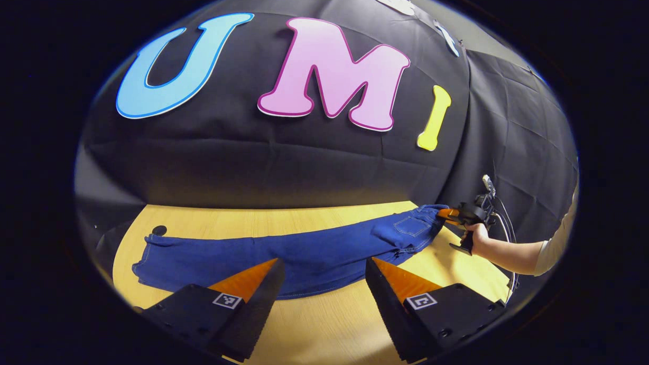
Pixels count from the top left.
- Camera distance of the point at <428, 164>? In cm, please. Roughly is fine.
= 59
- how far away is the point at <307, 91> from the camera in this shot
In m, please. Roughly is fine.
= 0.30
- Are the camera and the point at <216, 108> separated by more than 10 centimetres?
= yes
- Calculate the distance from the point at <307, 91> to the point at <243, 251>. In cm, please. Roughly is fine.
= 43
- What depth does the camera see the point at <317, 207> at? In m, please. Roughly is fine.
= 0.53
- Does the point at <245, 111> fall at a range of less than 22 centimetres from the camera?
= no
